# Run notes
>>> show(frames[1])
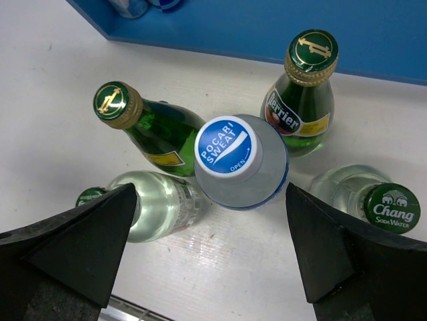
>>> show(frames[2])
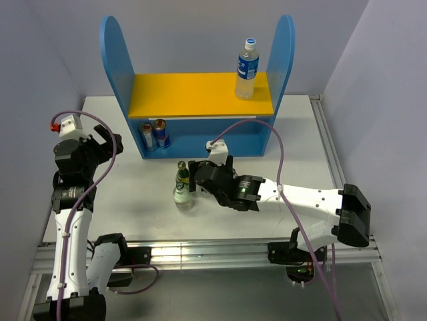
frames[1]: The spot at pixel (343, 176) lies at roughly 19 centimeters from the camera.
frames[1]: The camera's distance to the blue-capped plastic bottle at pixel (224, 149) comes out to 12 centimeters.
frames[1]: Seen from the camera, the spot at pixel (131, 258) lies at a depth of 34 centimeters.
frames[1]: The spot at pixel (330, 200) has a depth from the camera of 19 centimeters.
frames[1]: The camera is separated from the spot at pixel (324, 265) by 9 centimeters.
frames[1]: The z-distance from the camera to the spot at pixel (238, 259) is 31 centimeters.
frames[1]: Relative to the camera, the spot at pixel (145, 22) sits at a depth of 37 centimeters.
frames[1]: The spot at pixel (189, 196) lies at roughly 28 centimeters from the camera.
